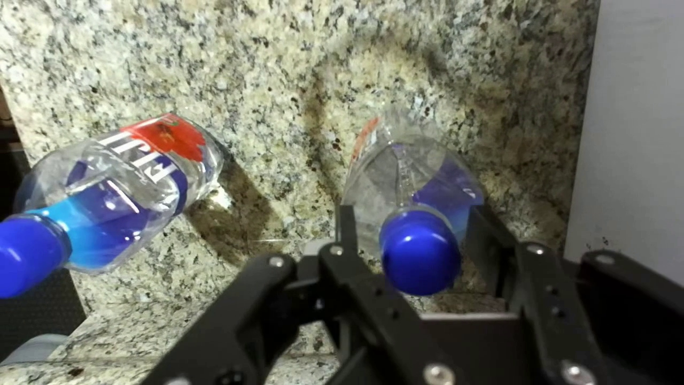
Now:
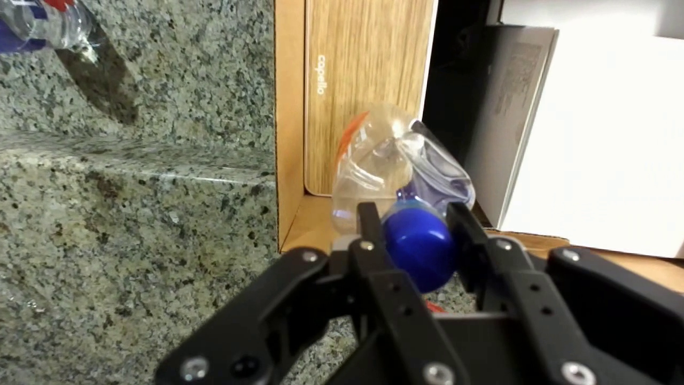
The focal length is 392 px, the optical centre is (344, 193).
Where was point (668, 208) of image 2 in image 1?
out of view
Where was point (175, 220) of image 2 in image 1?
out of view
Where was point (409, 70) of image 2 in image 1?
out of view
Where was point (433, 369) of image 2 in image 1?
on the gripper
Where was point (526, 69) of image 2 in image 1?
out of view
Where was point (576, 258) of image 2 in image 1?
on the gripper
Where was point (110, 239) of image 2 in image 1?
out of view
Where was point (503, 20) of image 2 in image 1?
out of view
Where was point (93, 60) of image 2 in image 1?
[225, 205]
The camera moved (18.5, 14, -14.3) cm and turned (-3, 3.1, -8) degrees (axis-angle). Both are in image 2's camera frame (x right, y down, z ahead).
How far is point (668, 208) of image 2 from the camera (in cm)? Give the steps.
Match in image 1: out of view, so can't triangulate
Depth by eye ≈ 27.3 cm
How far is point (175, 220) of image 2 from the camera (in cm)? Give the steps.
Match in image 1: out of view, so can't triangulate
Depth by eye ≈ 42.5 cm
